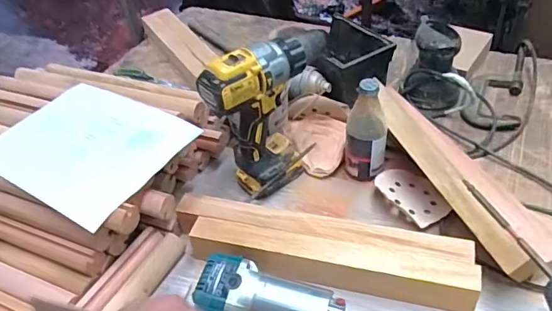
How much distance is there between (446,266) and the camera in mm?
570

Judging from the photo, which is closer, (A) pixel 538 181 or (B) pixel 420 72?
(A) pixel 538 181

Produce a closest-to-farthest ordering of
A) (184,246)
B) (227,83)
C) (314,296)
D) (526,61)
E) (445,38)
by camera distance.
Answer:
(314,296) < (227,83) < (184,246) < (445,38) < (526,61)

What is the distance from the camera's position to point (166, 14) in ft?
3.955

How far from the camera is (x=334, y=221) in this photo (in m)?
0.628

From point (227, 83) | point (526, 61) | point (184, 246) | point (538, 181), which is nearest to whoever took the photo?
point (227, 83)

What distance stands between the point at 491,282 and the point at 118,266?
0.495 meters

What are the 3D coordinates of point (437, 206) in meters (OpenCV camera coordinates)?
(0.242, 0.077, 0.704)

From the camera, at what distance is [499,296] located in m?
0.596

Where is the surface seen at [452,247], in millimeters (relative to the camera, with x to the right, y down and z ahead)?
(219, 114, 582)

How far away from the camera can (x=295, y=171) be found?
78.0 cm

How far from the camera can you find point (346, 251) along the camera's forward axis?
0.592m

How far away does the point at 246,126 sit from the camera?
68.4 centimetres

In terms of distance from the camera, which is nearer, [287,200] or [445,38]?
[287,200]

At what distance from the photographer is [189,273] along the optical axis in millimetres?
669

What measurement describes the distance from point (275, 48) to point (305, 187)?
9.22 inches

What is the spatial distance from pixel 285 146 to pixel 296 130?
12.3 centimetres

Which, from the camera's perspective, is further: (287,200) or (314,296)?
(287,200)

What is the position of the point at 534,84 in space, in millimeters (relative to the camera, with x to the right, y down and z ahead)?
(497, -137, 905)

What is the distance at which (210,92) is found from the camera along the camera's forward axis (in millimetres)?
612

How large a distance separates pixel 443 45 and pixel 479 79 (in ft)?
0.605

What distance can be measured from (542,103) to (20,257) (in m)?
0.925

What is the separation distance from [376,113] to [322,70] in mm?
225
